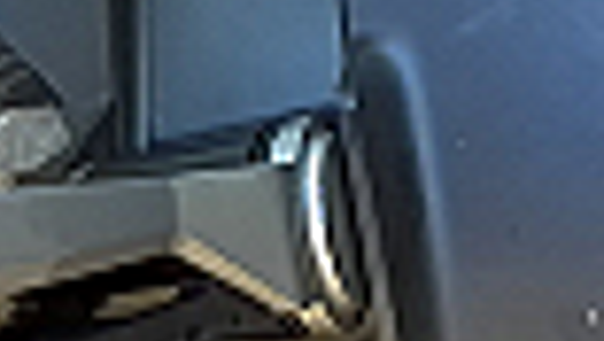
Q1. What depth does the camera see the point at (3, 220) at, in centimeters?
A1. Around 21.6 cm

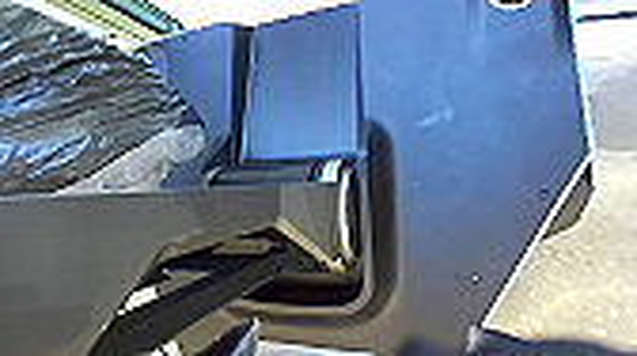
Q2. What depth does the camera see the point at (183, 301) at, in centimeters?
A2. Around 17.8 cm

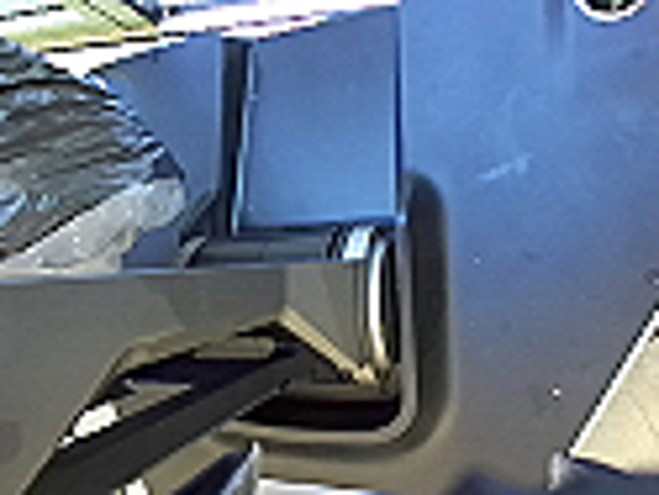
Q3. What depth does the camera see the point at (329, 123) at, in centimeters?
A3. Around 49.9 cm

